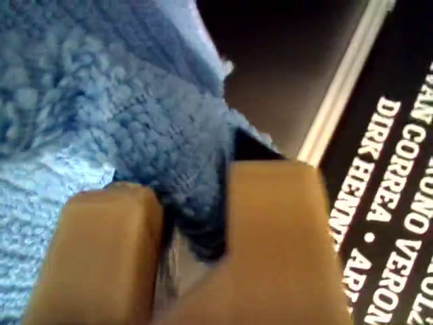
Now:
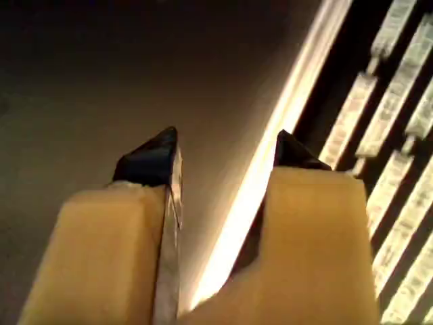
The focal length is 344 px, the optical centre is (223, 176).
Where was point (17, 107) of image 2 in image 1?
out of view
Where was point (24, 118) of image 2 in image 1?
out of view
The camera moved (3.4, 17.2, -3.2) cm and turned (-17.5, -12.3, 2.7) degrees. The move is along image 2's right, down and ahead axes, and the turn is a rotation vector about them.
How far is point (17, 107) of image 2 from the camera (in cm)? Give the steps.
Same point in image 1: out of view, so can't triangulate
Depth by eye ≈ 24.8 cm
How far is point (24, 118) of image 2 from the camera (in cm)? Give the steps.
Same point in image 1: out of view, so can't triangulate
Depth by eye ≈ 25.4 cm
